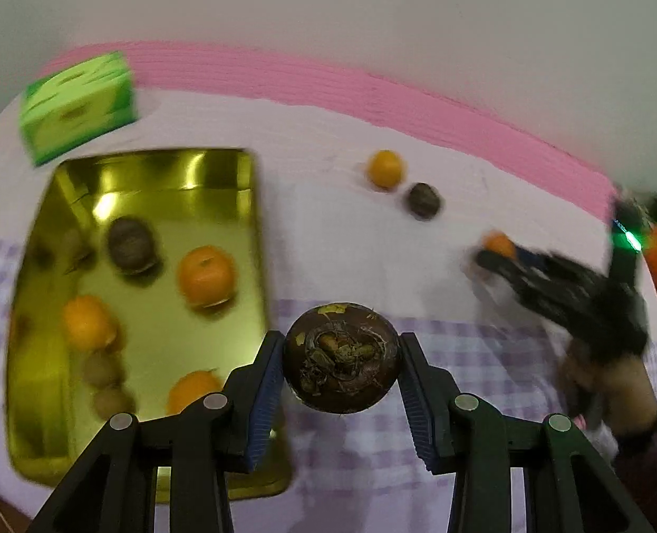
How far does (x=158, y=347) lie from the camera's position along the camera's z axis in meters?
0.20

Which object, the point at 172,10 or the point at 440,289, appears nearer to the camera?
the point at 440,289

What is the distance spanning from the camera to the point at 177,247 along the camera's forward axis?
0.23 metres

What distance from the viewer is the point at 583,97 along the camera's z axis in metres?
0.41

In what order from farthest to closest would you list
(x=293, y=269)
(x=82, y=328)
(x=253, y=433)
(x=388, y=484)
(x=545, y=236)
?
(x=545, y=236) > (x=293, y=269) > (x=388, y=484) > (x=82, y=328) > (x=253, y=433)

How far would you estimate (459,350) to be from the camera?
0.25 meters

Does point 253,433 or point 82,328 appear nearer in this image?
point 253,433

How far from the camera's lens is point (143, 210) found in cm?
24.1

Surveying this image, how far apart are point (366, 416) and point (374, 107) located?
1.208ft

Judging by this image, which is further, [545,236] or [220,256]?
[545,236]

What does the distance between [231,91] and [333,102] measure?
0.425 feet

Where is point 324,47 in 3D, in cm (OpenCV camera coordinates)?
(-0.9, -33.2, 41.0)

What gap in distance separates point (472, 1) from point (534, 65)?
6.35 inches

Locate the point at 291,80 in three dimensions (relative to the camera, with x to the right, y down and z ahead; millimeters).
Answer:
(-51, -245, 377)

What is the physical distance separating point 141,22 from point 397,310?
1.845 ft

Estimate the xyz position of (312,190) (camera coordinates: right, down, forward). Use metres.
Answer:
(-0.015, -0.070, 0.293)

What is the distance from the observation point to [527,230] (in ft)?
1.17

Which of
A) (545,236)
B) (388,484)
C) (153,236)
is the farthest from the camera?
(545,236)

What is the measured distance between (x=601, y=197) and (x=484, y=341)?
53.2cm

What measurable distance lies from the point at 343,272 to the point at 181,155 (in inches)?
6.31

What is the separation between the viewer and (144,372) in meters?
0.19

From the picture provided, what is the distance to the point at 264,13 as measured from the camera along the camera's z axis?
36.0 centimetres

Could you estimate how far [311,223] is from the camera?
275 millimetres
